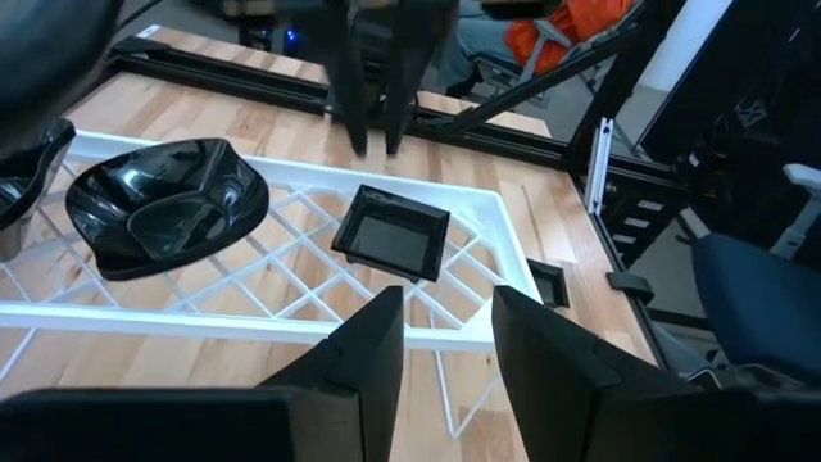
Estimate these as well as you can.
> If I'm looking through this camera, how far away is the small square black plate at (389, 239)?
26.0 cm
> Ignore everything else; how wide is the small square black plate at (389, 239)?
6.4 cm
